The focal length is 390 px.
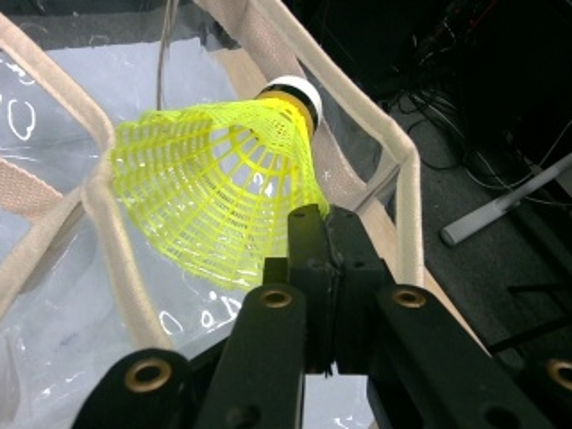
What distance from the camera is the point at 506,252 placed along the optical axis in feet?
4.594

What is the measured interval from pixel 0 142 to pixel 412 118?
1.527 meters

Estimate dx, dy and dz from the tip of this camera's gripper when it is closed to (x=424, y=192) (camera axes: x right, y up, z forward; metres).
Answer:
(0.493, 0.088, 1.294)

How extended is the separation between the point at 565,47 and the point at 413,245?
5.056 ft

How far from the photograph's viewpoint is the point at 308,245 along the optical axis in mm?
89

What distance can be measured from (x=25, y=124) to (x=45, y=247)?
0.243m

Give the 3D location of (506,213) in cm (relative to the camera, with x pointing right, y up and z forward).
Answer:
(85.5, 0.4, 149.5)

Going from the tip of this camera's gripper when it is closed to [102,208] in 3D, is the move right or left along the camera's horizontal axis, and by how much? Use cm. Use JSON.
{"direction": "left", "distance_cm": 5.7}

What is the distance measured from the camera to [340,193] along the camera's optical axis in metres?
0.182

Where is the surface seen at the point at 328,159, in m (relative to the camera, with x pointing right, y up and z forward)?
(0.020, 0.026, 0.186)

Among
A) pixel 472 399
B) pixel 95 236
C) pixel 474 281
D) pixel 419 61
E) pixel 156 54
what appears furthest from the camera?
pixel 419 61

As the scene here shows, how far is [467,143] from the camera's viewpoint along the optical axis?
5.316 feet

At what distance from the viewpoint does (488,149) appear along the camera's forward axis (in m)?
1.659

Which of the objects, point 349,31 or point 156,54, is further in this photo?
point 349,31

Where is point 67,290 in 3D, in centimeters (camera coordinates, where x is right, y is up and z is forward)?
(-15.0, -5.2, 26.5)

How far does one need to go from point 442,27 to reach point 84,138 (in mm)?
1553

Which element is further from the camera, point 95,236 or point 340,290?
point 95,236

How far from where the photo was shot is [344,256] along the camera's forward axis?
0.274ft

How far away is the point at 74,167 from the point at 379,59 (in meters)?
1.346

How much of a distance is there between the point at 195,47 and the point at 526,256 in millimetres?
1444

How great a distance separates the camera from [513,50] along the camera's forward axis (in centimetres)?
140.3

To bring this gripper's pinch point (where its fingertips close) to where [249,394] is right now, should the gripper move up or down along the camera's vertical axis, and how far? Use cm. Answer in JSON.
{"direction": "down", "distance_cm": 1.7}

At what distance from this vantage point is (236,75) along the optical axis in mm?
440

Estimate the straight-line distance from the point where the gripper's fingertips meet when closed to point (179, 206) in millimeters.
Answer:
78

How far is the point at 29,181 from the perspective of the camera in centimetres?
14.4

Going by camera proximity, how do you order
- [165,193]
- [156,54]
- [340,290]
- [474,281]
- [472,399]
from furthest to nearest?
[474,281], [156,54], [165,193], [340,290], [472,399]

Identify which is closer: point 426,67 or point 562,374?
point 562,374
